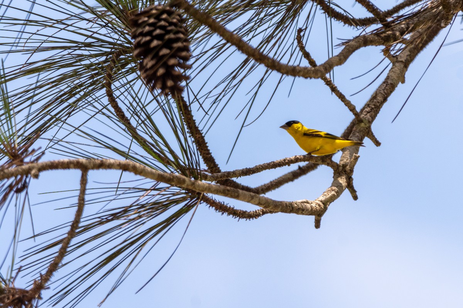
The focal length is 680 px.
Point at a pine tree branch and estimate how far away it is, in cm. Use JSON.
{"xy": [271, 166], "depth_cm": 106.3}
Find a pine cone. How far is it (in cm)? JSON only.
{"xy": [161, 47], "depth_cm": 88.9}
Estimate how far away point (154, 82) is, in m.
0.896
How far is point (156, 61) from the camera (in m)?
0.888
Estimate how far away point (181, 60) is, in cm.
90.5
